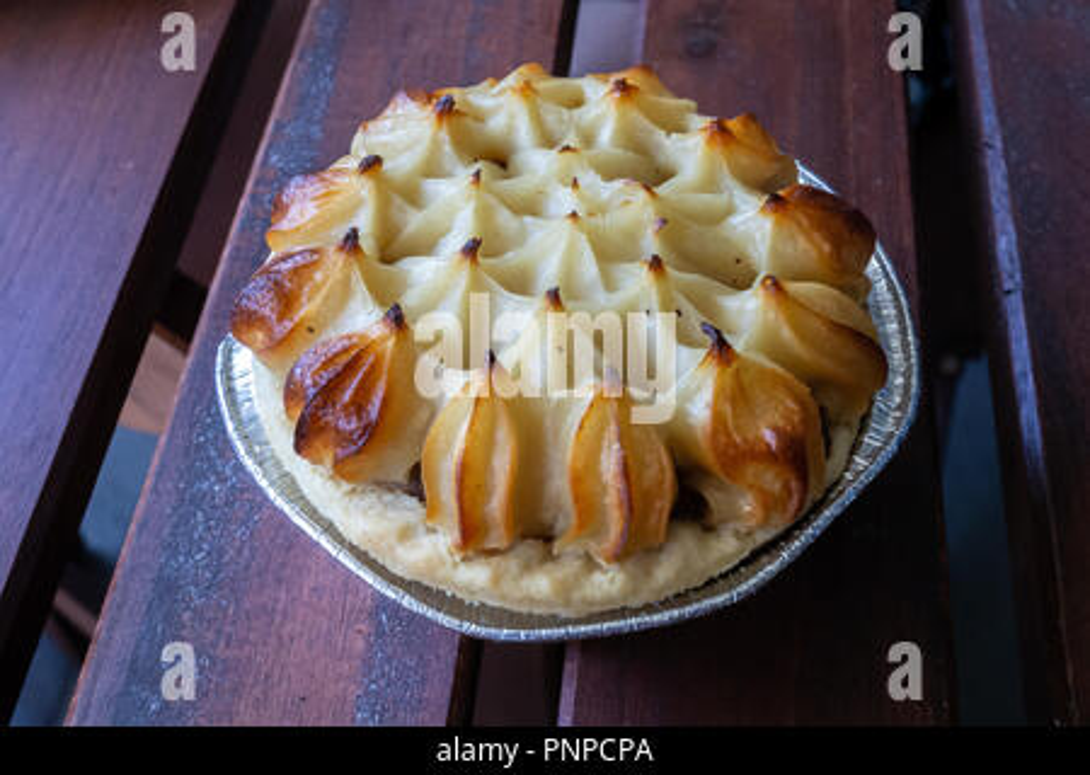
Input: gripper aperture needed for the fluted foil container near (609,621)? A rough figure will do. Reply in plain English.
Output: The fluted foil container near (609,621) is roughly 11 centimetres across.
